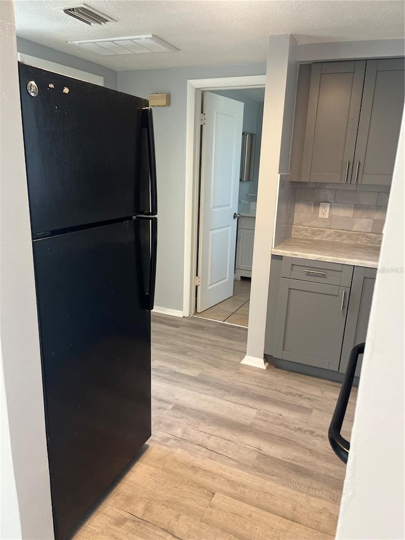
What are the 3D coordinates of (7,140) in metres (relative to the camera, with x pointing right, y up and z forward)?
(-0.53, 0.35, 1.05)

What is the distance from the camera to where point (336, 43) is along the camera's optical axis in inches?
102

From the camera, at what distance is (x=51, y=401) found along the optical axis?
1.38 metres

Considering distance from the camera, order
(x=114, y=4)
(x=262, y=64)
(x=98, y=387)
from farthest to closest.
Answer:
1. (x=262, y=64)
2. (x=114, y=4)
3. (x=98, y=387)

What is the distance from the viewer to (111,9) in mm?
2146

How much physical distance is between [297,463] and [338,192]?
82.2 inches

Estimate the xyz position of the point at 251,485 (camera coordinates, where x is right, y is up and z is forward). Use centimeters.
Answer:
(24, -107, 191)

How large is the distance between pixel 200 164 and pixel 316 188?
114 centimetres

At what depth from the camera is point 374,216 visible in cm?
309

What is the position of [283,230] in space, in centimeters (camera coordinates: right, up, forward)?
(64, 31, 305)

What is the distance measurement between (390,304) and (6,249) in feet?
3.26

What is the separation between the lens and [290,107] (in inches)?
109

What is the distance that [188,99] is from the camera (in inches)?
137

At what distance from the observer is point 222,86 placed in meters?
3.38

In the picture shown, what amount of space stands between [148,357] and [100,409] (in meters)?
0.39

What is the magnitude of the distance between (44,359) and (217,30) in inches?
86.9

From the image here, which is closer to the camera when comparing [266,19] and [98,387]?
[98,387]

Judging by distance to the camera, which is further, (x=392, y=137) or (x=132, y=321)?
(x=392, y=137)

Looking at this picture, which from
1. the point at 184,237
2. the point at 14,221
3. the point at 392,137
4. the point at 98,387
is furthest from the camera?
the point at 184,237

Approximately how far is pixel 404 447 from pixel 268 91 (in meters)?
2.58

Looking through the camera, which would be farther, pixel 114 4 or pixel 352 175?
pixel 352 175

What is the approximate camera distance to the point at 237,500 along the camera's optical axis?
5.98 feet

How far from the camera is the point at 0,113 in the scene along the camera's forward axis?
1010 millimetres
